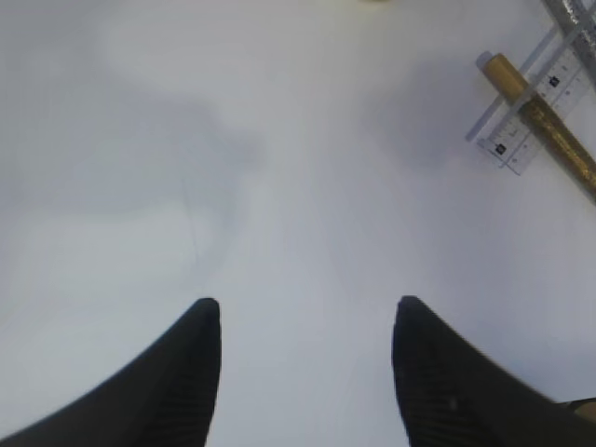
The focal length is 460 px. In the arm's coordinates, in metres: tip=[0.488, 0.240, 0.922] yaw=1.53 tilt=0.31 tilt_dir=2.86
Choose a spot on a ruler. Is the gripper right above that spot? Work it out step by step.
Ruler: at (553, 69)
Going straight down, the gripper lands at: (283, 244)
Offset right in the picture ≈ 0.158 m
Offset up in the picture ≈ 0.105 m
Picture right, in the arm's axes = (cos(yaw), sin(yaw)) = (cos(1.53), sin(1.53)) = (0.041, 0.999)
Picture up, in the arm's axes = (-sin(yaw), cos(yaw)) = (-0.999, 0.041)
Move = offset right × picture right + offset up × picture up = 0.158 × (0.041, 0.999) + 0.105 × (-0.999, 0.041) = (-0.098, 0.162) m
Goal = tip + move = (0.488, 0.240) + (-0.098, 0.162) = (0.390, 0.402) m
Distance to move = √((-0.098)² + 0.162²) = 0.189 m
Lined up (within 0.02 m)? 0.189 ≥ 0.02, so no
